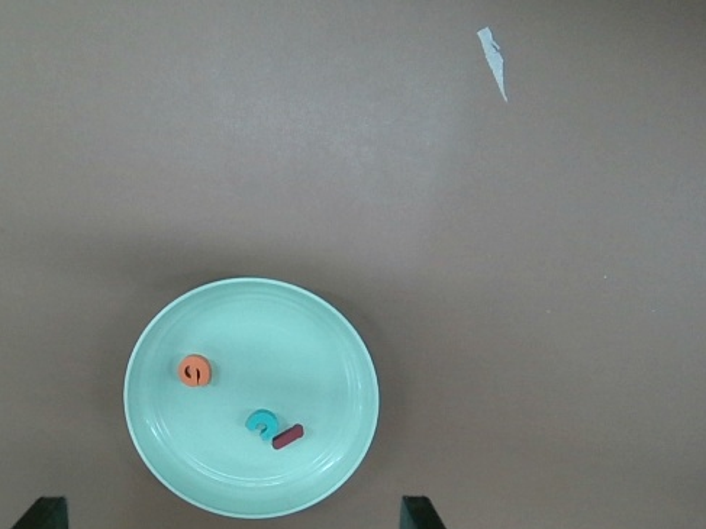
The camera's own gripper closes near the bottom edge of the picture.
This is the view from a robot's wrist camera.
> In the photo, does the green plate at pixel (284, 354) appear to the left of the hand? True or false?
false
> What is the projected distance from the fingertips to the green plate at pixel (284, 354) along the approach direction? Answer in m.
about 0.283 meters
